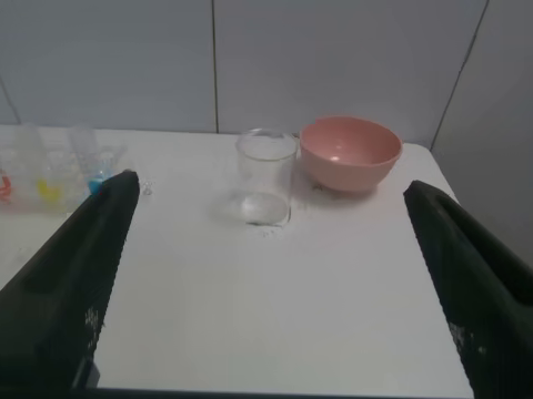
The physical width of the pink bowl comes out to 0.15 meters.
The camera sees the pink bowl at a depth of 0.58 meters.
